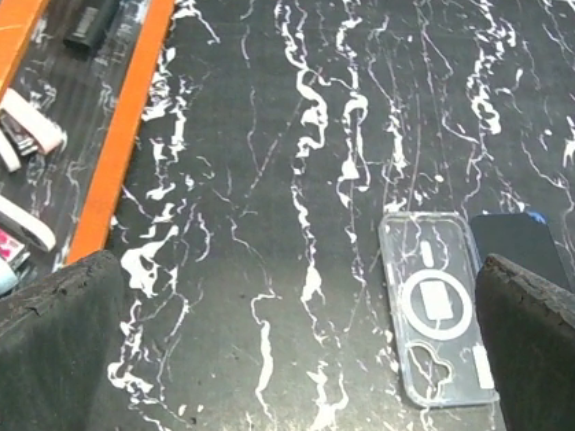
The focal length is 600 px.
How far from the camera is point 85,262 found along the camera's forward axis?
133mm

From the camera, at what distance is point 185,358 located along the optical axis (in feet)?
1.331

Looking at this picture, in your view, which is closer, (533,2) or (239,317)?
(239,317)

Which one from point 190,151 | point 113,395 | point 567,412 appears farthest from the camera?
point 190,151

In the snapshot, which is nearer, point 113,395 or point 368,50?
point 113,395

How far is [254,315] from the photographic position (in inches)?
16.81

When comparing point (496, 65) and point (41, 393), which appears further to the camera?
point (496, 65)

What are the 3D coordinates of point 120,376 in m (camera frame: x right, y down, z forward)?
(-0.109, 0.105, 0.394)

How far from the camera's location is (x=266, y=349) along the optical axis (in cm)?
41.7

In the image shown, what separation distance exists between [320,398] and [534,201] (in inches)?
10.31

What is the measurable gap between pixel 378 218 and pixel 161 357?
199 mm

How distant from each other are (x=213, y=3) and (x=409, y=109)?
8.45 inches

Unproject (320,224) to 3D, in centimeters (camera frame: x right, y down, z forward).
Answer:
(2.6, 0.7, 47.1)

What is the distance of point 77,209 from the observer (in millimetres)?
431

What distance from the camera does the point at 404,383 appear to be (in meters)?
0.417

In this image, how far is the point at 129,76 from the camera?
486mm

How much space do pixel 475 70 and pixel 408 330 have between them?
287 mm

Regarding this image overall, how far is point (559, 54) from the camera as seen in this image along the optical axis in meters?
0.614

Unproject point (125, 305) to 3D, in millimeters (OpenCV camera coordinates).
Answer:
(-112, 62, 417)

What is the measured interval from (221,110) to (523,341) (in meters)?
0.421

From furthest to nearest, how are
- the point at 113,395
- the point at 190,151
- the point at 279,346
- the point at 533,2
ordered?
the point at 533,2
the point at 190,151
the point at 279,346
the point at 113,395

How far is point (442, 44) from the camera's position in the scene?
1.941 feet

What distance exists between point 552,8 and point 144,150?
483 mm
